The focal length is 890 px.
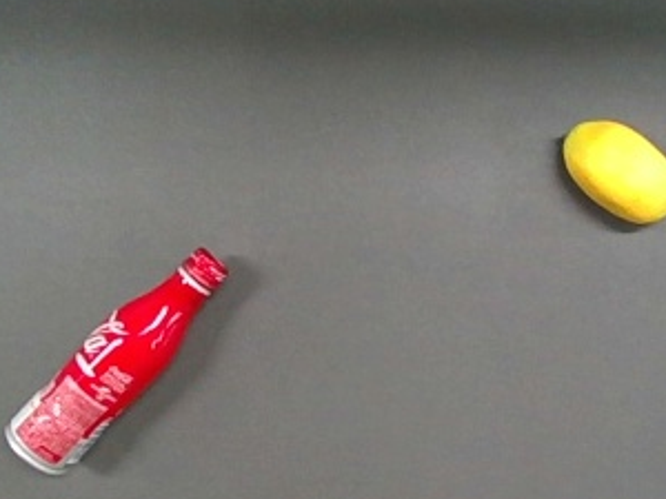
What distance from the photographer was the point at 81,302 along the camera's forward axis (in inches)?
23.67

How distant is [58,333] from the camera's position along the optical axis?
0.602m

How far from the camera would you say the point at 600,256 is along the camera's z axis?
1.896ft

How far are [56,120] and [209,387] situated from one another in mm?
200

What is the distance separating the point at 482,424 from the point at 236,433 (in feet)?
0.550

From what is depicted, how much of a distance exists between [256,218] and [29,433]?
199mm

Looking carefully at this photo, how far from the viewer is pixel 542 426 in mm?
583

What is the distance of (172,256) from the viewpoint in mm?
597

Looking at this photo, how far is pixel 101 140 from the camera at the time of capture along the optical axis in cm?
60.1

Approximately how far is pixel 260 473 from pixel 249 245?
0.512 ft

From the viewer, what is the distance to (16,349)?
23.77 inches

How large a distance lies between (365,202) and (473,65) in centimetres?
11.4

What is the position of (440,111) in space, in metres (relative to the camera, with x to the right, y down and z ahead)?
(0.071, -0.090, 0.588)

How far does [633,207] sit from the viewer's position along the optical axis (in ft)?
1.781

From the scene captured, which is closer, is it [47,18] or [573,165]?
[573,165]

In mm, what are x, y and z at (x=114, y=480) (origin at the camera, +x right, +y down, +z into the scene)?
(-149, 158, 600)

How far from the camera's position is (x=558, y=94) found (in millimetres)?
583

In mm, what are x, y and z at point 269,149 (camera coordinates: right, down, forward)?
(-41, -65, 594)

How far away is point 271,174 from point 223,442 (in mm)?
184

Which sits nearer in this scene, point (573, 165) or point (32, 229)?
point (573, 165)
